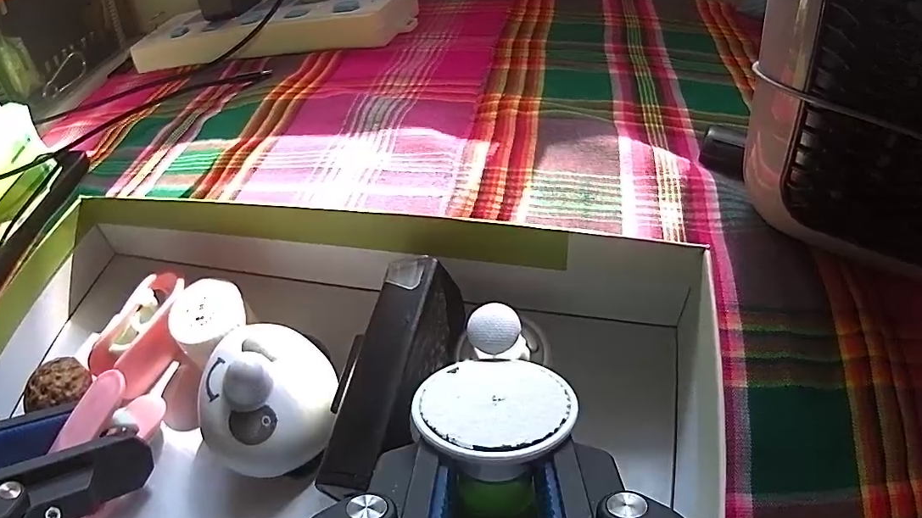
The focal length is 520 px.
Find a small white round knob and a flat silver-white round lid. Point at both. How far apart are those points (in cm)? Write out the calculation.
Small white round knob: pixel (493, 331), depth ≈ 12.0 cm
Flat silver-white round lid: pixel (493, 411), depth ≈ 10.3 cm
Difference across the image ≈ 1.4 cm
Depth difference = 12.0 - 10.3 = 1.7 cm
Total distance = sqrt(difference across the image^2 + depth difference^2) = sqrt(1.4^2 + 1.7^2) = 2.2 cm
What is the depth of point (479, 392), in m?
0.108
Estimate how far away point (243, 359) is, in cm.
12.4
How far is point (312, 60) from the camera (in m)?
0.311
